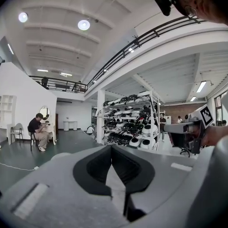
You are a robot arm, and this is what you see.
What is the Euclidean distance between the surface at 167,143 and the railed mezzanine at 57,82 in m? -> 8.49 m
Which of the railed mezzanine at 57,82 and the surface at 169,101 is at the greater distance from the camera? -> the surface at 169,101
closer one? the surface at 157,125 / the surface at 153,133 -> the surface at 153,133
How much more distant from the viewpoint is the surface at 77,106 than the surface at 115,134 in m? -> 3.07 m
